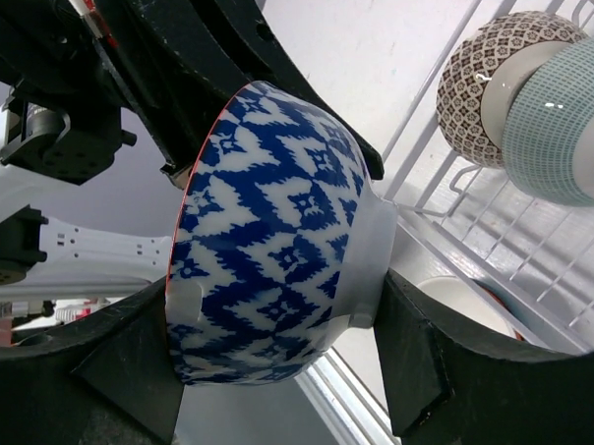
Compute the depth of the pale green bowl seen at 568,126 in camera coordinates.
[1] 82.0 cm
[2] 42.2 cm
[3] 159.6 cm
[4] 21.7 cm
[4] 21.7 cm
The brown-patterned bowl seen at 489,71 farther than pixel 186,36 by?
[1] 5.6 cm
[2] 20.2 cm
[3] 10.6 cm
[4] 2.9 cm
[3] 10.6 cm
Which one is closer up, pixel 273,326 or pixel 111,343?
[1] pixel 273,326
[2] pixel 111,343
[2] pixel 111,343
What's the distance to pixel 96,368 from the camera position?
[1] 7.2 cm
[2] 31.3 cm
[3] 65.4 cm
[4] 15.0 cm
[1] 7.2 cm
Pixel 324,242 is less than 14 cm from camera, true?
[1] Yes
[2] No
[1] Yes
